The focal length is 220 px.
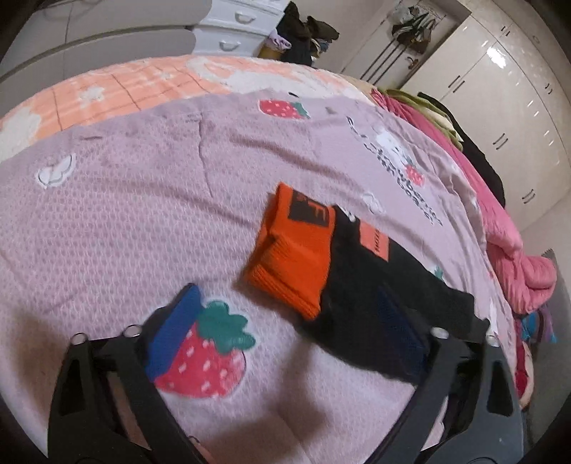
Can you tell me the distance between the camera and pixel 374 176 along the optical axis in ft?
0.871

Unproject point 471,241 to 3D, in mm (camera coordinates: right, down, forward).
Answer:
(502, 39, 433)

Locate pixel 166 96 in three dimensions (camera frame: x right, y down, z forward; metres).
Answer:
(-0.122, -0.134, 0.171)

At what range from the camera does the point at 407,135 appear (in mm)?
478

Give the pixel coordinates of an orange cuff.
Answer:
[293, 257]

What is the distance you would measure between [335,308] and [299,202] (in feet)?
0.256

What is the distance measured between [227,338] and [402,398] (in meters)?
0.158

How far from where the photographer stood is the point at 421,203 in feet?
1.088

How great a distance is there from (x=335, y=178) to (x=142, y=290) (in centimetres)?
19.1

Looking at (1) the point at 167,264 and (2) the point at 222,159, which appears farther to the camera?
(2) the point at 222,159

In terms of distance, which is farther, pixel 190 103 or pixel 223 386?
pixel 190 103

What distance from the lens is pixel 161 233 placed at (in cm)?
10.5

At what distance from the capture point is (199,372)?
0.084 meters

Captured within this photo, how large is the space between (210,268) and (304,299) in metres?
0.056

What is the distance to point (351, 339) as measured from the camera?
0.131 m

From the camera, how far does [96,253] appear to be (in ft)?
0.261

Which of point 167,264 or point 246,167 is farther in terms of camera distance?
point 246,167

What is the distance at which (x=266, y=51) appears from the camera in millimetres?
1037
